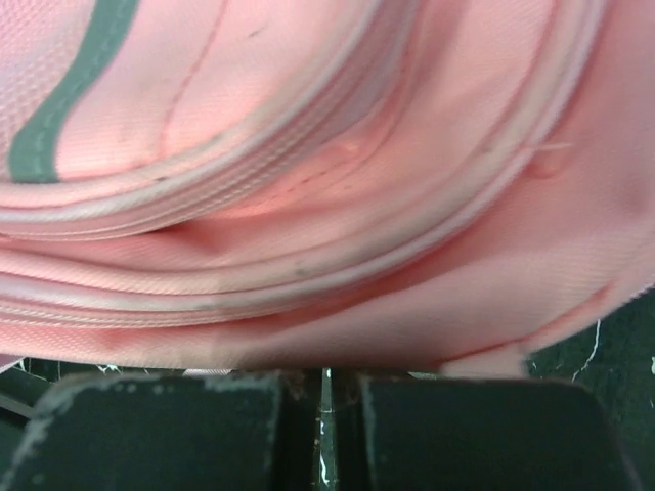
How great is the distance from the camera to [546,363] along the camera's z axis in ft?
0.605

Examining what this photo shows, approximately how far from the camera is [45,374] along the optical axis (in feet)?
0.918

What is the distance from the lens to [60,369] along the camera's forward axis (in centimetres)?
27.4

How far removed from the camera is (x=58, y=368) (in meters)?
0.274

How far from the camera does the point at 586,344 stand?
179 millimetres

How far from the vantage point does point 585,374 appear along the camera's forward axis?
0.180 meters
